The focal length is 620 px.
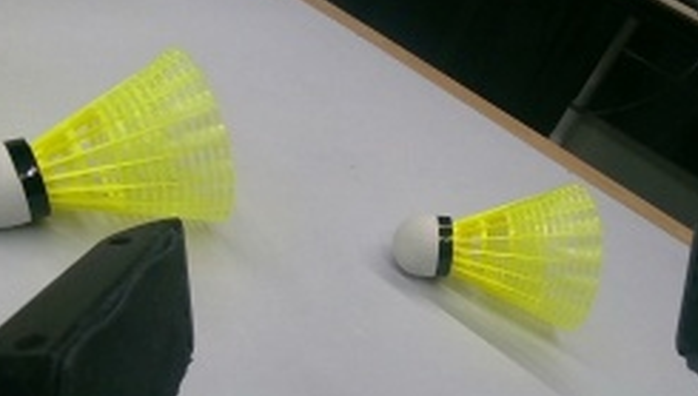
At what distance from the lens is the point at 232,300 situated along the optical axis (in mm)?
217

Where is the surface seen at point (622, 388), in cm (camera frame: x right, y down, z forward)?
(11.7, 8.2, 25.6)

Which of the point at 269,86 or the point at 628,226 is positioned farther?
the point at 628,226

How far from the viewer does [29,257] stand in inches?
7.88

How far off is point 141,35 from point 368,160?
0.147 m

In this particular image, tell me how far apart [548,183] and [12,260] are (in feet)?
1.046

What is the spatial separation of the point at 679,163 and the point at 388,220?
1.589 metres

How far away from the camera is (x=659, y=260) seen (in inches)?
14.80

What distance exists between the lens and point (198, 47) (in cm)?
37.3

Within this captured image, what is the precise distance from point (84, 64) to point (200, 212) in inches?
5.28

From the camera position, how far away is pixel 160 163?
0.209 m

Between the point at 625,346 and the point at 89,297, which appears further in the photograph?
the point at 625,346

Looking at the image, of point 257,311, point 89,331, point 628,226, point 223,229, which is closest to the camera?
point 89,331

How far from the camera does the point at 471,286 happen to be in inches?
10.89

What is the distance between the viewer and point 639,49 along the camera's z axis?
1.550 meters

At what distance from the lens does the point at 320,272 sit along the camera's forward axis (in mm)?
247

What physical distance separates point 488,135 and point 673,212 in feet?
4.703

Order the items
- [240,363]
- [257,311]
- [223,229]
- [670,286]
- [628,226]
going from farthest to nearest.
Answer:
[628,226] > [670,286] > [223,229] > [257,311] > [240,363]

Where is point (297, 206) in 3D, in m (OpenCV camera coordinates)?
(-0.022, 0.004, 0.277)

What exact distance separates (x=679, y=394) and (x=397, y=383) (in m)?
0.144

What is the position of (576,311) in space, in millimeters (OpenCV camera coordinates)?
(93, 47, 248)

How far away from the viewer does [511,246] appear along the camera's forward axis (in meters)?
0.250

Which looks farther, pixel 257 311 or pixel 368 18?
pixel 368 18
